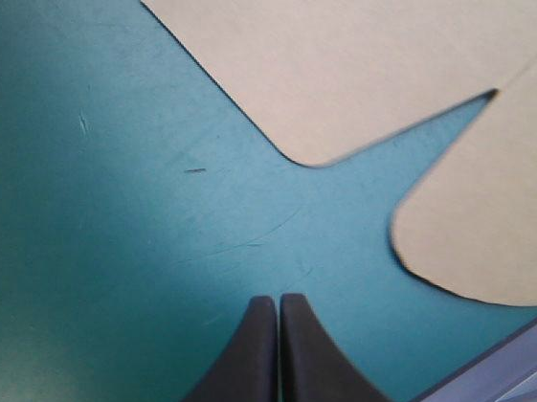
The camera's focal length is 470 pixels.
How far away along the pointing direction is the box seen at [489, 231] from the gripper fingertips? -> 92 mm
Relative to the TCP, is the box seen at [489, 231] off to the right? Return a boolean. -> true
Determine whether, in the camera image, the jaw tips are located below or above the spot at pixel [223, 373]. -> above
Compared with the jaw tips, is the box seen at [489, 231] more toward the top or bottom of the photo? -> top
